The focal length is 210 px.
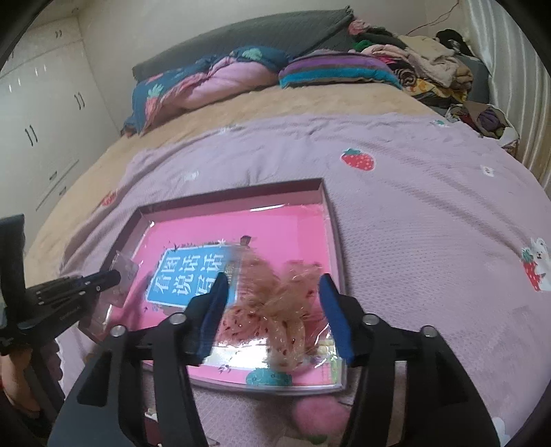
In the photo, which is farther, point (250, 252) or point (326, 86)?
point (326, 86)

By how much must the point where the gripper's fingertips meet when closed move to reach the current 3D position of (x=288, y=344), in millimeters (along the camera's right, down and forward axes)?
(10, 51, 10)

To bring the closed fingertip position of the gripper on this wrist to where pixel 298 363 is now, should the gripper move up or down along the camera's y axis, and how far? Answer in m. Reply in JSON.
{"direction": "down", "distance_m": 0.066}

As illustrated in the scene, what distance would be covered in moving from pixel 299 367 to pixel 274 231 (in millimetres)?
157

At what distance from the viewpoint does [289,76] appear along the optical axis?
85.6 cm

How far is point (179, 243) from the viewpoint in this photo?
27.7cm

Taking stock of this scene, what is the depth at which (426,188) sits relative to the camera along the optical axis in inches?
9.54

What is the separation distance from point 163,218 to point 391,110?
65.7 cm

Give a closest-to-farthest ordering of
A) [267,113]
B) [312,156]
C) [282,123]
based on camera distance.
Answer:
[312,156] < [282,123] < [267,113]

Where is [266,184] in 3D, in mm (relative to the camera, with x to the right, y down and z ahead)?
(-9, -53, 269)

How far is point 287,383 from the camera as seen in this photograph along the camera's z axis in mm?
137

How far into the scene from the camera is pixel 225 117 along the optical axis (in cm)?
70.5

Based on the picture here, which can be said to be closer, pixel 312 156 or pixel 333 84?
pixel 312 156

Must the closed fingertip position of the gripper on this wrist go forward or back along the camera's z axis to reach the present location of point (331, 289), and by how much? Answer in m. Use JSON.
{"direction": "back", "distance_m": 0.026}

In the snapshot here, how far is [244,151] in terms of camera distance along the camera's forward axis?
1.370 ft

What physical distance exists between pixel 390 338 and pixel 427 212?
8.86 inches

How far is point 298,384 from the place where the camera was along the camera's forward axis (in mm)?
135

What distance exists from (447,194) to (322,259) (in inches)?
8.42

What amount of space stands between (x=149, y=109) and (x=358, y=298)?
1.332 metres

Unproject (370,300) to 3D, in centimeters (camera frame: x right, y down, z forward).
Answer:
(8.8, 6.8, 17.1)

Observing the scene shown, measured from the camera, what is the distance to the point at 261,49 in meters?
0.871

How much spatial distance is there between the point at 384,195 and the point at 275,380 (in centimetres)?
25.2

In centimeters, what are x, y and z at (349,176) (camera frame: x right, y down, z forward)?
(11.4, -7.4, 29.7)

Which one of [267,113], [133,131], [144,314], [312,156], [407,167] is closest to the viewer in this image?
[144,314]

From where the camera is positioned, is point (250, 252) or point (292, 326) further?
point (250, 252)

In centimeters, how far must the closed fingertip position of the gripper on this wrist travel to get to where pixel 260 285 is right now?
5.2

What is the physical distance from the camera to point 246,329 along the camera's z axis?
0.529 feet
